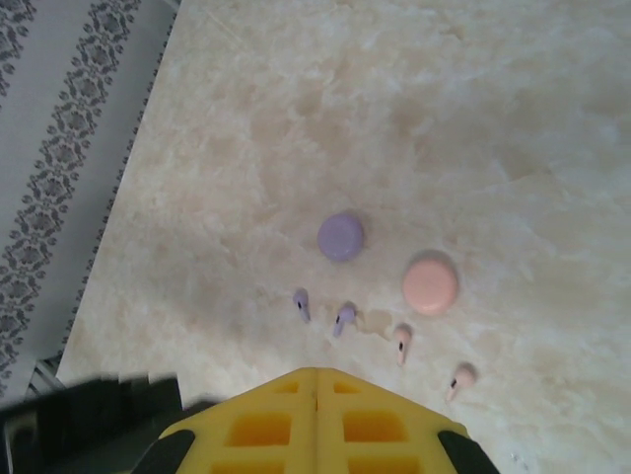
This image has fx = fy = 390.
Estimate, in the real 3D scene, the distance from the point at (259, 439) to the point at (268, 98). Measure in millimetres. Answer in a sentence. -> Taking depth into account, the point at (259, 439) and the point at (268, 98) are 508 mm apart.
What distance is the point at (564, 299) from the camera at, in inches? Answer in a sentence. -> The distance from the camera to the point at (564, 299) is 12.1 in.
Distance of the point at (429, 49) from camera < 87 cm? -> Yes.
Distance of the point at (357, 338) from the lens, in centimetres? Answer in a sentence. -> Looking through the camera, the point at (357, 338) is about 39.0 cm away.
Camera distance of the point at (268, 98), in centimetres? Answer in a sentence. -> The point at (268, 98) lies at roughly 52.2 cm from the camera.
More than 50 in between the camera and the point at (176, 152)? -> No.
